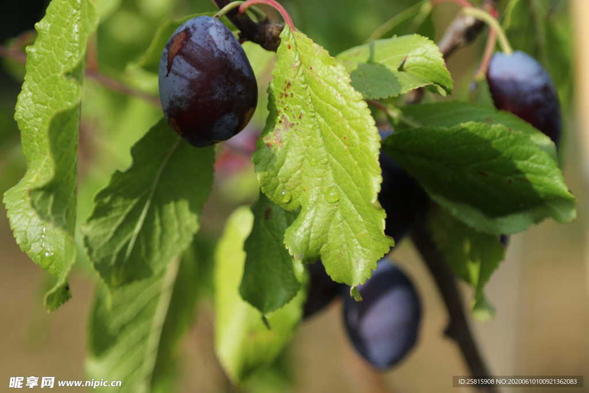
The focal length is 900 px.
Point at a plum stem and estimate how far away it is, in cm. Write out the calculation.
Position in the image: (486, 55)
Edge pixels: (477, 81), (494, 29)
Apparent size = √((494 - 477)² + (81 - 29)²) = 55 px
True size ≈ 2.1 cm
Depth = focal length × true size / apparent size = 900 × 2.1 / 55 = 34.4 cm
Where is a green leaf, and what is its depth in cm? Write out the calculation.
Position in the image: (322, 162)
Edge pixels: (287, 27), (350, 284)
Apparent size = √((350 - 287)² + (284 - 27)²) = 265 px
True size ≈ 7.6 cm
Depth = focal length × true size / apparent size = 900 × 7.6 / 265 = 25.8 cm
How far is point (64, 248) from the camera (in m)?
0.254
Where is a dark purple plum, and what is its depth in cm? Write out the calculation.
Position in the image: (206, 82)
Edge pixels: (198, 16), (214, 142)
Apparent size = √((214 - 198)² + (142 - 16)²) = 127 px
True size ≈ 3.7 cm
Depth = focal length × true size / apparent size = 900 × 3.7 / 127 = 26.2 cm
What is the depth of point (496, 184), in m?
0.298
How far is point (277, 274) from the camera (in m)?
0.298
